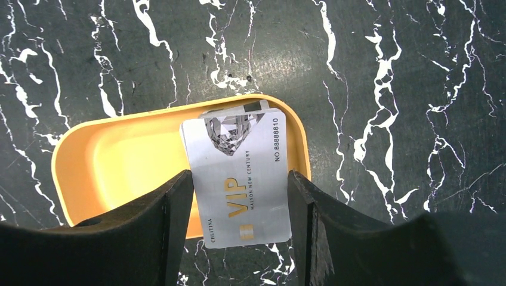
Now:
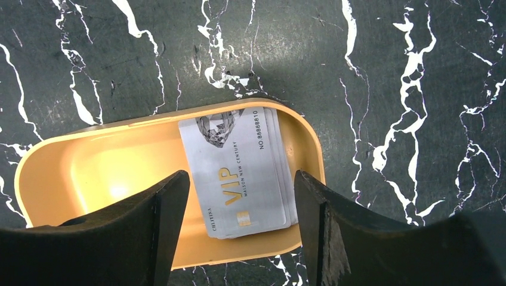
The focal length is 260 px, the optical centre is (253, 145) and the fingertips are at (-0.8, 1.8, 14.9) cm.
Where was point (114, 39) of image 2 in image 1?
[137, 47]
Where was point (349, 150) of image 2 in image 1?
[333, 142]
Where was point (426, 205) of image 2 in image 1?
[403, 193]
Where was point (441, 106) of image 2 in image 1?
[410, 105]
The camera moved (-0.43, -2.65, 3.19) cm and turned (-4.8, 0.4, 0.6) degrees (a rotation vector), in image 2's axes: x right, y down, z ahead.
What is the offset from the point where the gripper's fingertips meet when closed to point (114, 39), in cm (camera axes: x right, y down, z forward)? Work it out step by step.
Same point in image 1: (137, 47)
Lens distortion: small
Without the rotation = (137, 47) rotated by (4.8, -0.4, -0.6) degrees = (129, 22)
Parallax in y = 22 - 39 = -17 px
Pixels from centre = 22 - 145 = -123 px
Depth = (focal length * move down - pixels from centre * move ahead) / parallax = (260 * (-2.65) - (-123) * 3.19) / (-17) = (-689 - (-392.37)) / (-17) = -296.63 / (-17) = 17.4 cm
Right of the camera ~ -9.4 cm
Down from the camera ~ -7.3 cm
Offset = (right, down, depth) - fingertips = (-9.4, -7.3, 17.4) - (-0.8, 1.8, 14.9) = (-8.6, -9.1, 2.5) cm
Would the fingertips close on that exact spot? no
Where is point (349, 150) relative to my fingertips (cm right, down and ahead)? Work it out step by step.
Same point in image 1: (333, 142)
Lens distortion: small
Without the rotation = (333, 142) rotated by (4.8, -0.4, -0.6) degrees = (331, 119)
Parallax in y = 119 - 150 = -31 px
Pixels from centre = 119 - 145 = -26 px
Depth = (focal length * move down - pixels from centre * move ahead) / parallax = (260 * (-2.65) - (-26) * 3.19) / (-31) = (-689 - (-82.94)) / (-31) = -606.06 / (-31) = 19.6 cm
Right of the camera = (x - centre x) * depth / focal length = (349 - 253) * 19.6 / 260 = 7.2 cm
Down from the camera = (y - centre y) * depth / focal length = (150 - 145) * 19.6 / 260 = 0.4 cm
Offset = (right, down, depth) - fingertips = (7.2, 0.4, 19.6) - (-0.8, 1.8, 14.9) = (8.0, -1.4, 4.7) cm
Would the fingertips close on that exact spot? no
